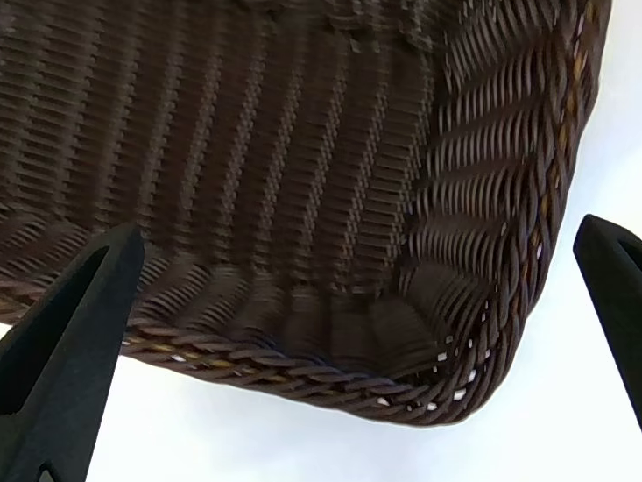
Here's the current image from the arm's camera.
Depth to the point at (118,187), please.
A. 0.185 meters B. 0.287 meters
B

Depth to the point at (462,304), please.
A. 0.116 meters B. 0.221 meters C. 0.061 meters
B

Depth to the point at (560,132), please.
A. 0.206 meters B. 0.082 meters C. 0.130 meters D. 0.052 meters
A

Depth to the point at (464,391), please.
A. 0.065 meters B. 0.199 meters C. 0.114 meters D. 0.348 meters
B

Depth to the point at (405,156), please.
A. 0.646 meters B. 0.295 meters C. 0.134 meters D. 1.415 meters
B

Depth to the point at (518,141), please.
A. 0.320 meters B. 0.221 meters
B

Camera-to-point at (42,461) range?
A. 0.047 meters B. 0.029 meters C. 0.075 meters D. 0.018 meters
C

Estimate how far the point at (118,187) lies from the point at (462,304) in the physical scene.
A. 0.179 meters B. 0.325 meters
A

